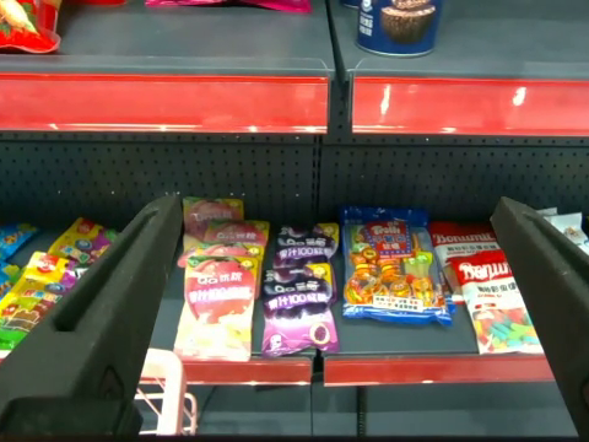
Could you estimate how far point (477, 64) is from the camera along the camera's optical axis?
29.1cm

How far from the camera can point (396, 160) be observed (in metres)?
0.682

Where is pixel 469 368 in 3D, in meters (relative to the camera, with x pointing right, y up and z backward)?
(0.258, -0.218, -0.570)

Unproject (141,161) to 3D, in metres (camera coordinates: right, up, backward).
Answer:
(-0.258, 0.100, -0.686)

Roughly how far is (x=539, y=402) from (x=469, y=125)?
36.24 inches

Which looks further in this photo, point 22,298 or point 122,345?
point 22,298

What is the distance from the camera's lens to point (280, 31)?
35.3 centimetres

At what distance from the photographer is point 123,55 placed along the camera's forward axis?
0.984 ft

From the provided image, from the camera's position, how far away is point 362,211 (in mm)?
725

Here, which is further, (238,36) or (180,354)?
(180,354)

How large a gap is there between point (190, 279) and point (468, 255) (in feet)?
1.498

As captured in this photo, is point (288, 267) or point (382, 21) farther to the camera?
point (288, 267)

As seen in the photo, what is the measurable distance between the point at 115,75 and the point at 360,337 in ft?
1.517

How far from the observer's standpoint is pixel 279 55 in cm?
30.0

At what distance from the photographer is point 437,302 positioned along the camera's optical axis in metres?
0.596

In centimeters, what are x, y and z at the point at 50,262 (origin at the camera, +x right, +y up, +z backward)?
(-42.1, -7.2, -70.2)

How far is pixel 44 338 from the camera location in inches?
2.94

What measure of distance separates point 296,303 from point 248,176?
9.49 inches

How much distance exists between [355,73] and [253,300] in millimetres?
412

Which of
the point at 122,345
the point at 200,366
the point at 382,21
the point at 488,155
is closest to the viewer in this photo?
the point at 122,345

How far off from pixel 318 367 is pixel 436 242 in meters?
0.311

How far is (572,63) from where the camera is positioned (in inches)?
11.49

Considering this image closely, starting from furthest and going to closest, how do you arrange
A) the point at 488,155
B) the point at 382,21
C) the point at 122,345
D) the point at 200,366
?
1. the point at 488,155
2. the point at 200,366
3. the point at 382,21
4. the point at 122,345
